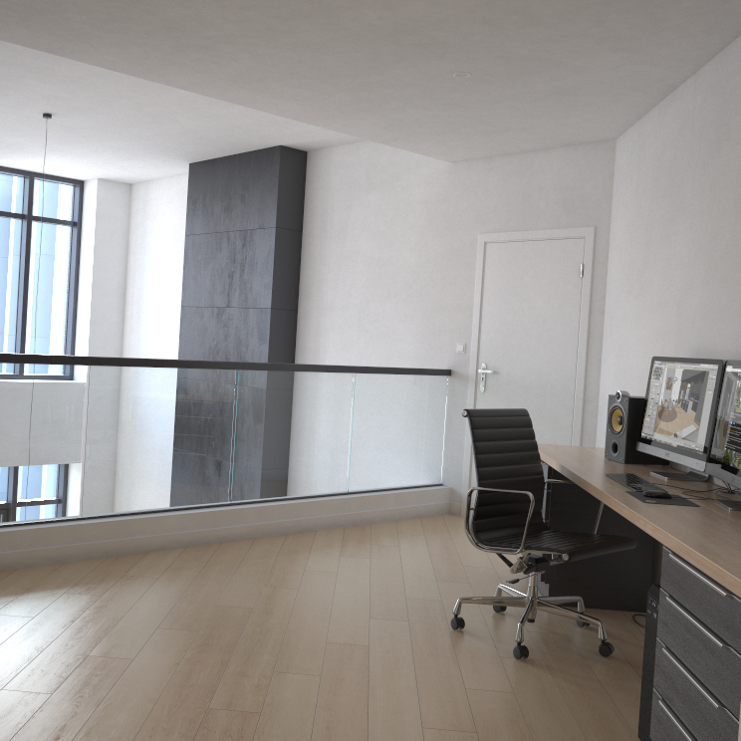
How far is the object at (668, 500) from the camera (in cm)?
329.8
